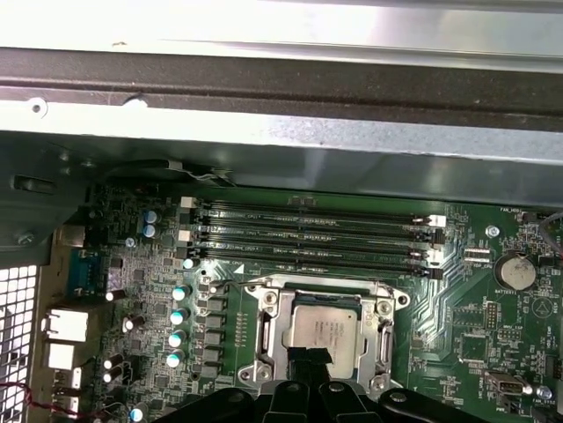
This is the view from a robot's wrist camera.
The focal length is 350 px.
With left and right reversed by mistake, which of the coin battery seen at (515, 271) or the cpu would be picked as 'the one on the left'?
the coin battery

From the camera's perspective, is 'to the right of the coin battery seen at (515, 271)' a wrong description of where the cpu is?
yes

